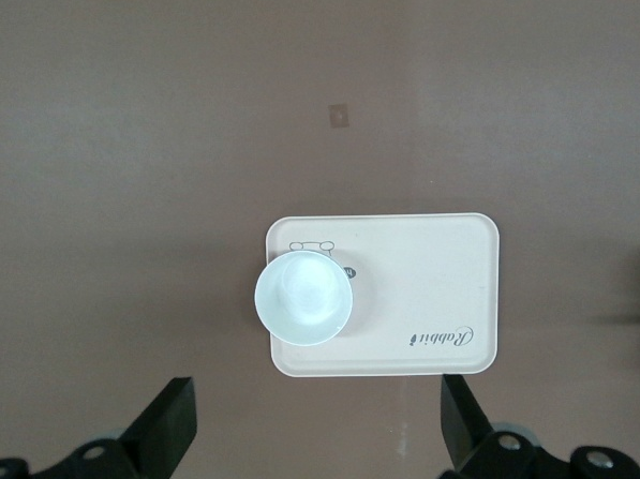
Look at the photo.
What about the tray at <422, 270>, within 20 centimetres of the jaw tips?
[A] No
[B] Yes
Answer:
[A]
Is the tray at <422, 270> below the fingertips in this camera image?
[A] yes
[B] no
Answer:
[B]
